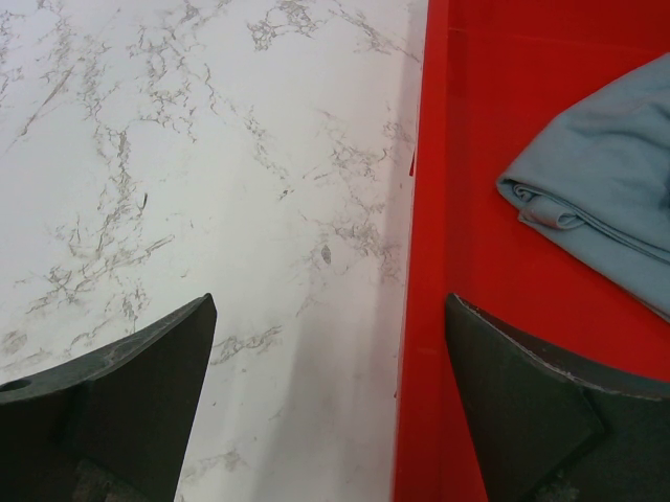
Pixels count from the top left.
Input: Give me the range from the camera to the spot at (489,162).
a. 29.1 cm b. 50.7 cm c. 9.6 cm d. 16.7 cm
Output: a.
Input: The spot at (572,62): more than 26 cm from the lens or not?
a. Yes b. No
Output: a.
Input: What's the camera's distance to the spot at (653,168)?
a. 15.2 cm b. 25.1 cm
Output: b.
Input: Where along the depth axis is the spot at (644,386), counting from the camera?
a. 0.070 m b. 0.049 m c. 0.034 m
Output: a.
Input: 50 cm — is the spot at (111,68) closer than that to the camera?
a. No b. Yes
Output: b.
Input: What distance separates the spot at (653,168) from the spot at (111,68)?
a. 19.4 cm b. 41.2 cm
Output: b.
